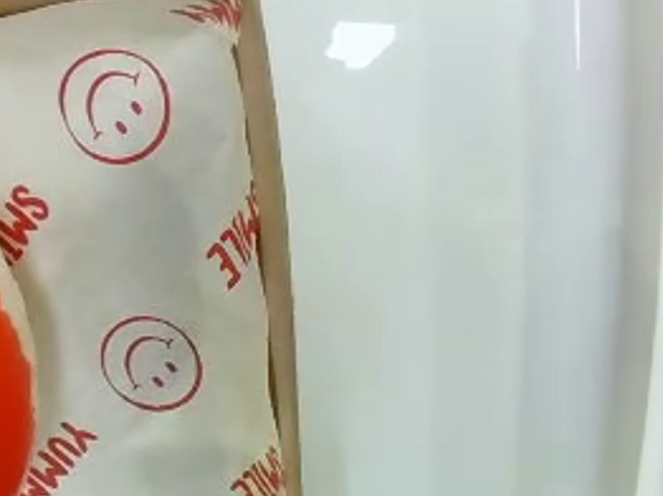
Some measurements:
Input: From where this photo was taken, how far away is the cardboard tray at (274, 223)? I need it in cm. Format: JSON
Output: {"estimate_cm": 13.0}
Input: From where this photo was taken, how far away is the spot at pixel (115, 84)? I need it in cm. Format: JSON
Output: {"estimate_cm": 13.8}
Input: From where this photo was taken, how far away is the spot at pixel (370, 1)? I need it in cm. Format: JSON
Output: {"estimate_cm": 13.6}
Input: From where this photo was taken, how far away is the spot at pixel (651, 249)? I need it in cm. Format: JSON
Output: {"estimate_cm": 13.0}
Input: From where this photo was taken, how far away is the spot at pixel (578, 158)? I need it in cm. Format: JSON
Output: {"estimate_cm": 14.0}
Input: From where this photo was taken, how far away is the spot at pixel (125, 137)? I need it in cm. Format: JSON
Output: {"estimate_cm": 14.0}
